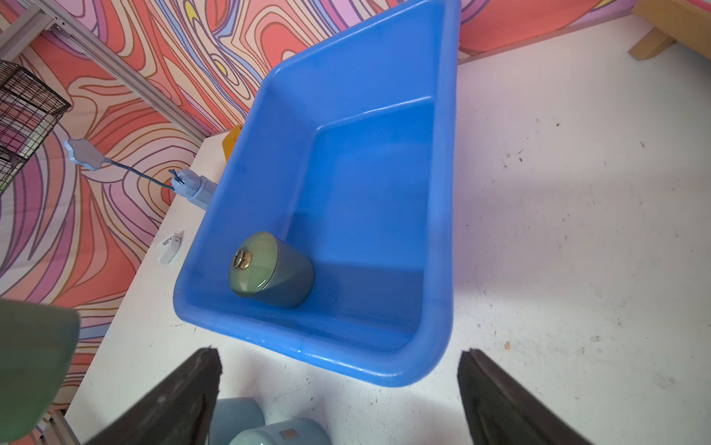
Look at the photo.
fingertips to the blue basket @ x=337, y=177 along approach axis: 35.6 centimetres
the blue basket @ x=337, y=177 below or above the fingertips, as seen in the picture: above
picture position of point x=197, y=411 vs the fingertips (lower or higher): lower
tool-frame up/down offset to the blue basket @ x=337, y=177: 4.0 centimetres down
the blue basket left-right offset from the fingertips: 1.5 centimetres left
